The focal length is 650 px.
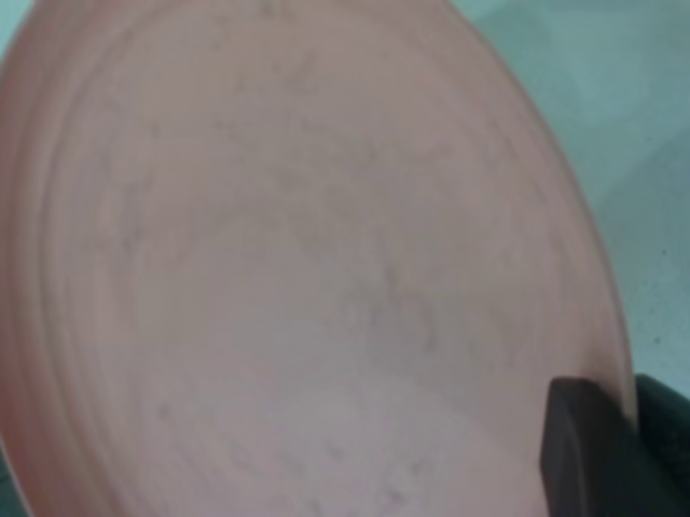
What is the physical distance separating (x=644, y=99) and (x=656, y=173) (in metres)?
0.025

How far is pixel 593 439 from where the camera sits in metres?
0.100

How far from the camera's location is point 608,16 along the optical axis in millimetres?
224

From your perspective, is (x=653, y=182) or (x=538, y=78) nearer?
(x=653, y=182)

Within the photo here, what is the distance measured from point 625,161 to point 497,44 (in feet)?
0.229

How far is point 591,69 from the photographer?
23.0 cm

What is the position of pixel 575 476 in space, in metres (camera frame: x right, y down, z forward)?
(0.033, 0.030, 0.093)

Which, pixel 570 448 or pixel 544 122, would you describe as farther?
pixel 544 122

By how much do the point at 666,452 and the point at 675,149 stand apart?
132 mm

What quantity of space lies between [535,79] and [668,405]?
164mm

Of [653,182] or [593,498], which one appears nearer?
[593,498]

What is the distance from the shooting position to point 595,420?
0.347 feet

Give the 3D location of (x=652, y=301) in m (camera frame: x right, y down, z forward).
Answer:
(0.105, 0.012, 0.221)

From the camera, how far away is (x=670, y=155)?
0.698ft

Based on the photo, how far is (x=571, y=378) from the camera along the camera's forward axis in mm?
127

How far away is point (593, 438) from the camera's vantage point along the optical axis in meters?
0.100

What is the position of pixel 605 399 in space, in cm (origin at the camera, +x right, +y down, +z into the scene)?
(4.7, 2.4, 11.7)

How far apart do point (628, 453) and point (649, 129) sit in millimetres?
151

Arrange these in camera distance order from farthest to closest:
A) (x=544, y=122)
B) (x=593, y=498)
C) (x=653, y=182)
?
(x=544, y=122)
(x=653, y=182)
(x=593, y=498)

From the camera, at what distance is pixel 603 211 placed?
0.231 metres

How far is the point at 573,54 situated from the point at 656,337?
10.3 cm

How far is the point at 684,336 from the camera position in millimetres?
214

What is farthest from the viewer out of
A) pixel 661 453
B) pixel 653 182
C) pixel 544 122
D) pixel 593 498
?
pixel 544 122
